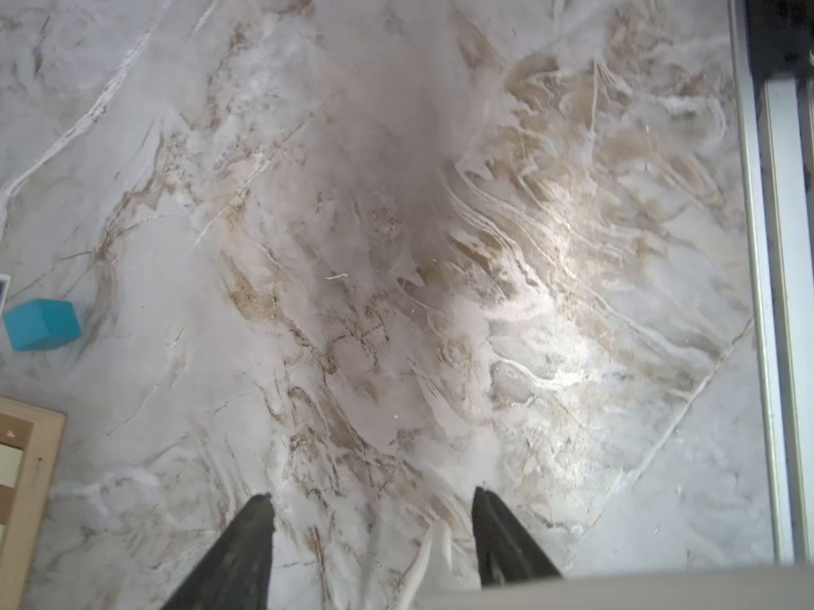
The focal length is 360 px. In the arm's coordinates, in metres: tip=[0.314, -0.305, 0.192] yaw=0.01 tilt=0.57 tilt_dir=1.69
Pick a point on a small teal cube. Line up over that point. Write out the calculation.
Small teal cube: at (40, 324)
Where the gripper would land: (391, 404)
Error right in the picture ~ -0.255 m
Error up in the picture ~ 0.057 m
Picture right, in the arm's axes = (cos(yaw), sin(yaw)) = (cos(0.01), sin(0.01)) = (1.000, 0.010)
Picture up, in the arm's axes = (-sin(yaw), cos(yaw)) = (-0.010, 1.000)
Move = error right * picture right + error up * picture up = -0.255 * (1.000, 0.010) + 0.057 * (-0.010, 1.000) = (-0.256, 0.054) m
Goal = tip + move = (0.314, -0.305) + (-0.256, 0.054) = (0.058, -0.251) m
Length of the move = sqrt((-0.256)**2 + 0.054**2) = 0.262 m
Lined up before moving (within 0.02 m)? 0.262 >= 0.02, so no
